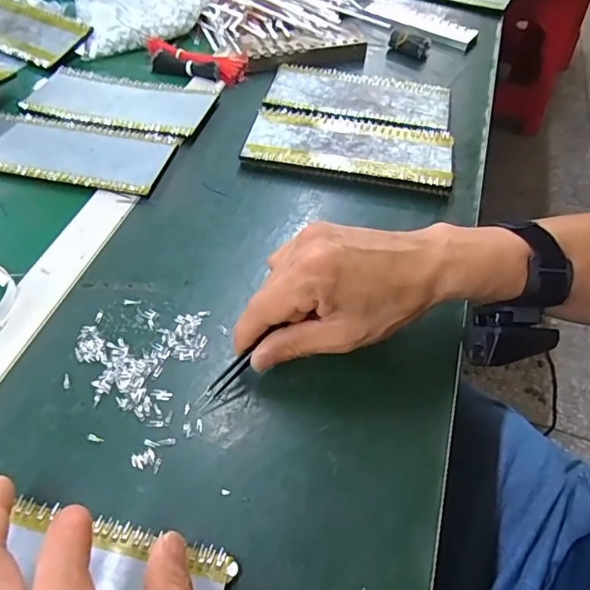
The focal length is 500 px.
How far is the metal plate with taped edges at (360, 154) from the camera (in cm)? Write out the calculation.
Edge pixels: (248, 134), (452, 167)
Real span ≈ 20.6 cm
Span in pixels = √((452 − 248)² + (167 − 134)²) = 207 px
Depth = focal length × real span ÷ span in pixels = 500 × 20.6 ÷ 207 = 49.8 cm
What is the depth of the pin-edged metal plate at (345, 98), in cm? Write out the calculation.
Edge pixels: (271, 83), (449, 110)
Real span ≈ 20.2 cm
Span in pixels = √((449 − 271)² + (110 − 83)²) = 180 px
Depth = focal length × real span ÷ span in pixels = 500 × 20.2 ÷ 180 = 56.1 cm
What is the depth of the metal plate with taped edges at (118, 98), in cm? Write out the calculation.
Edge pixels: (35, 88), (204, 117)
Real span ≈ 18.8 cm
Span in pixels = √((204 − 35)² + (117 − 88)²) = 171 px
Depth = focal length × real span ÷ span in pixels = 500 × 18.8 ÷ 171 = 55.0 cm
